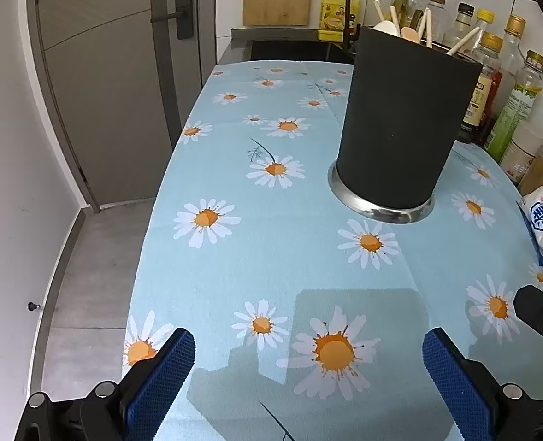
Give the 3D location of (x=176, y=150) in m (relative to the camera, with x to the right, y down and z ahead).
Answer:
(-0.123, -0.091, 0.346)

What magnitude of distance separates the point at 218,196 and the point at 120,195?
1536 millimetres

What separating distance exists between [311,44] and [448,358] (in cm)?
114.2

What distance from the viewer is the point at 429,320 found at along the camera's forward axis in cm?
17.8

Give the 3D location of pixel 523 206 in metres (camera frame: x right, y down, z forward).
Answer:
(0.319, -0.030, 0.259)

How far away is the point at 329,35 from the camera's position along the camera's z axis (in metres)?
0.926

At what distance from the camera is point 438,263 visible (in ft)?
0.707

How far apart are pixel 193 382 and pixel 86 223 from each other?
1763mm

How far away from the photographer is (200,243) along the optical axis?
0.778 feet

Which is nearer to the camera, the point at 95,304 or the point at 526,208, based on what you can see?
the point at 526,208

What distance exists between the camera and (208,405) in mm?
145

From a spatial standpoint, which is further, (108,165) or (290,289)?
(108,165)

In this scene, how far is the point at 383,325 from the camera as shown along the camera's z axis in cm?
17.9

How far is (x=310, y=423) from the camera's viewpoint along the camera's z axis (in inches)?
5.34

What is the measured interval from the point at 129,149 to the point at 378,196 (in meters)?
1.429

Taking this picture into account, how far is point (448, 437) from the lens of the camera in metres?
0.115

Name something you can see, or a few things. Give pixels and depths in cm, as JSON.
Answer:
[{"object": "daisy tablecloth", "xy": [262, 267], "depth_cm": 21.9}, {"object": "black utensil holder", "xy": [401, 128], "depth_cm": 19.5}]

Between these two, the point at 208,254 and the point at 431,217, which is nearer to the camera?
the point at 208,254
